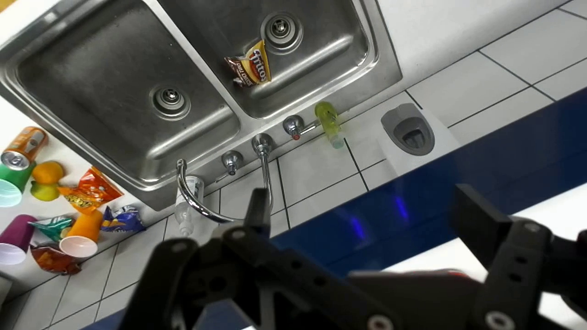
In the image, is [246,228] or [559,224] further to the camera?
[559,224]

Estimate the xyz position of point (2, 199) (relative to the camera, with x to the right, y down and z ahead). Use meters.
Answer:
(-0.713, 0.083, 0.818)

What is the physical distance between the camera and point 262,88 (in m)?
0.93

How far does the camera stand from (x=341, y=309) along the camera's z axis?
0.245 feet

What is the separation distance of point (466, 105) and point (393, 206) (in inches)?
22.62

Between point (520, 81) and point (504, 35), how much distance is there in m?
0.19

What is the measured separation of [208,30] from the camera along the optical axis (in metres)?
0.82

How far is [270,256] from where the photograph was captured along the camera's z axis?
0.10 m

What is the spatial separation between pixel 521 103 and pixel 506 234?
26.86 inches

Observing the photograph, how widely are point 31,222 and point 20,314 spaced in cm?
33.5

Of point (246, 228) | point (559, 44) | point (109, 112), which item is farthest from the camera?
point (109, 112)

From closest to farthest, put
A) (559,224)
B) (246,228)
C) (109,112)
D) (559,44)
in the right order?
(246,228) < (559,224) < (559,44) < (109,112)

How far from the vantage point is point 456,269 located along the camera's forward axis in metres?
0.25

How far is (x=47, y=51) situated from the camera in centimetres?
76.8

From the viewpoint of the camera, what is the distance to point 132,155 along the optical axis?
970 millimetres

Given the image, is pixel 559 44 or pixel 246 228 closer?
pixel 246 228

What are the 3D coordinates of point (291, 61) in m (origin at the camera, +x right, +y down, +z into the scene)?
(-0.010, -0.280, 0.908)

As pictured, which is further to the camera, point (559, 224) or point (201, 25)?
point (201, 25)

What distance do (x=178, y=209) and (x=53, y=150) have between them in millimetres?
370

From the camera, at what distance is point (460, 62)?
84.5 centimetres

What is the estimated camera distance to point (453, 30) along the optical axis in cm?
80.1

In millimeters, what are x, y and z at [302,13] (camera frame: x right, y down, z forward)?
(18, -377, 838)

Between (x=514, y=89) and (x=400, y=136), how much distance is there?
0.29 metres
